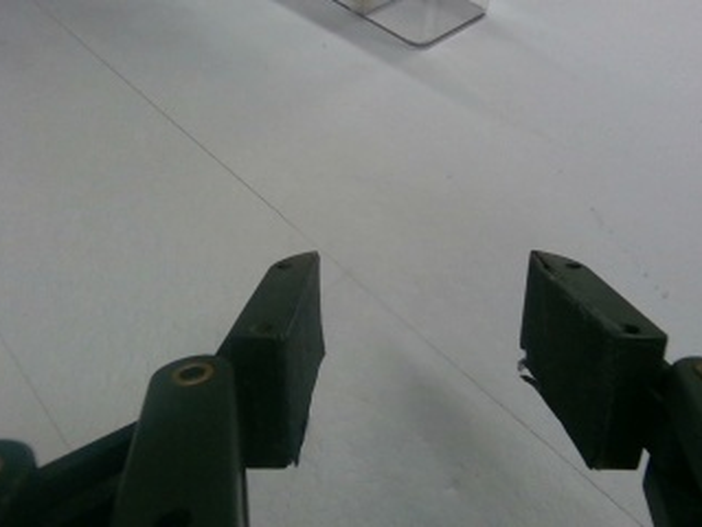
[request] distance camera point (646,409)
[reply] 7 centimeters.
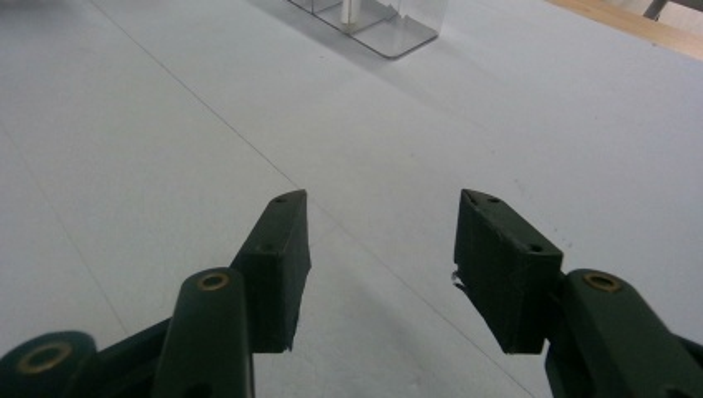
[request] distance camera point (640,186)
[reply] 19 centimeters.
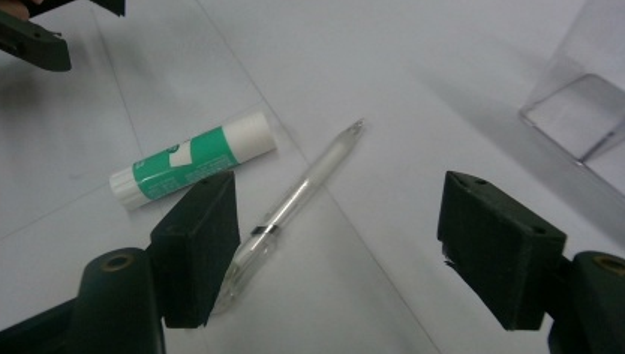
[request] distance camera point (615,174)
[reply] 16 centimeters.
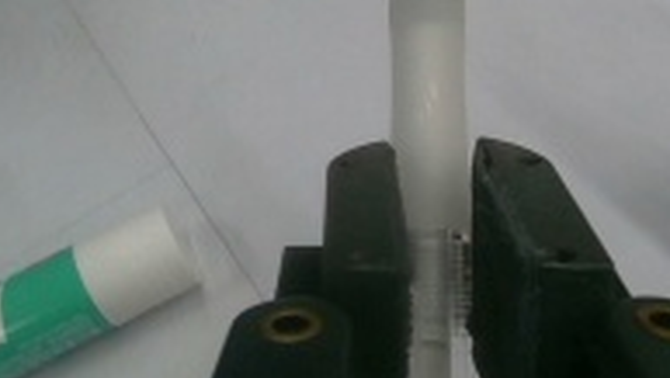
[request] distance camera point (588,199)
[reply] 21 centimeters.
